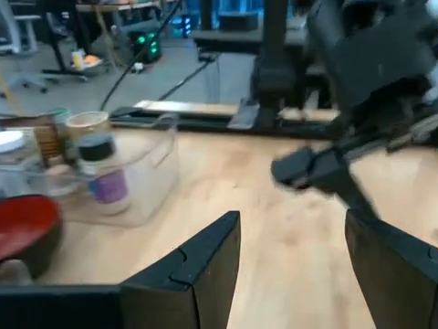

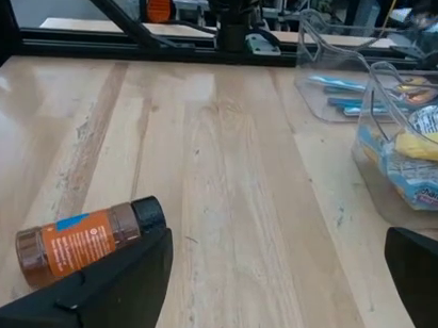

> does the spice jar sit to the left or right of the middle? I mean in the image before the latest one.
left
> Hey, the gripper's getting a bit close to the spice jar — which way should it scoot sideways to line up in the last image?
left
